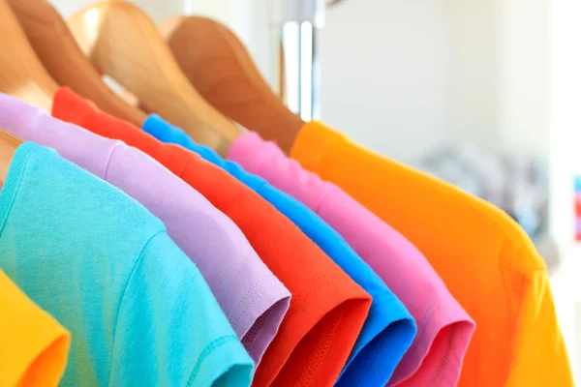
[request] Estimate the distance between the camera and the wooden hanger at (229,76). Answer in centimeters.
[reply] 76.7
